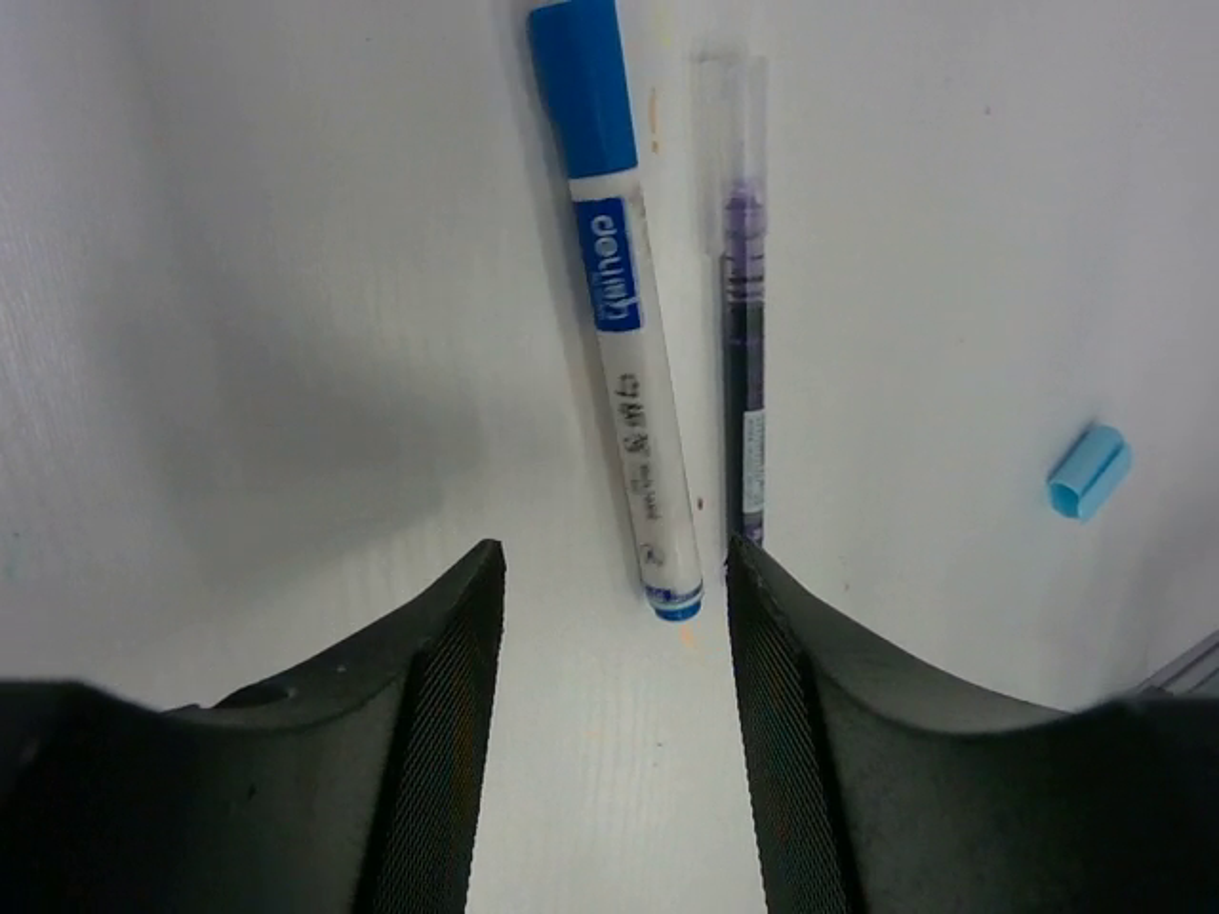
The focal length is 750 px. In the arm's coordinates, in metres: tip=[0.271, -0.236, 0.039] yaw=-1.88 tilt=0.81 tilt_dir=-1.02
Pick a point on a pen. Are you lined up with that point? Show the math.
Pen: pixel (574, 33)
Going straight down, the gripper lands at: (534, 506)
Offset right in the image ≈ 0.003 m
Offset up in the image ≈ 0.096 m
Image right, in the arm's axes = (cos(yaw), sin(yaw)) = (cos(-1.88), sin(-1.88)) = (-0.304, -0.953)
Image up, in the arm's axes = (-sin(yaw), cos(yaw)) = (0.953, -0.304)
Move = offset right * image right + offset up * image up = 0.003 * (-0.304, -0.953) + 0.096 * (0.953, -0.304) = (0.091, -0.032) m
Goal = tip + move = (0.271, -0.236) + (0.091, -0.032) = (0.362, -0.268) m
Distance to move = sqrt(0.091^2 + (-0.032)^2) = 0.096 m
Lined up (within 0.02 m)? 0.096 >= 0.02, so no
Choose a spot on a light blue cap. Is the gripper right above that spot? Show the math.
Light blue cap: pixel (1094, 467)
Going straight down, the gripper lands at: (534, 506)
Offset right in the image ≈ 0.262 m
Offset up in the image ≈ -0.035 m, ignoring height (the point only appears above the landing spot because of the viewpoint)
Image right, in the arm's axes = (cos(yaw), sin(yaw)) = (cos(-1.88), sin(-1.88)) = (-0.304, -0.953)
Image up, in the arm's axes = (-sin(yaw), cos(yaw)) = (0.953, -0.304)
Move = offset right * image right + offset up * image up = 0.262 * (-0.304, -0.953) + (-0.035) * (0.953, -0.304) = (-0.113, -0.239) m
Goal = tip + move = (0.271, -0.236) + (-0.113, -0.239) = (0.158, -0.475) m
Distance to move = sqrt((-0.113)^2 + (-0.239)^2) = 0.264 m
Lined up (within 0.02 m)? 0.264 >= 0.02, so no
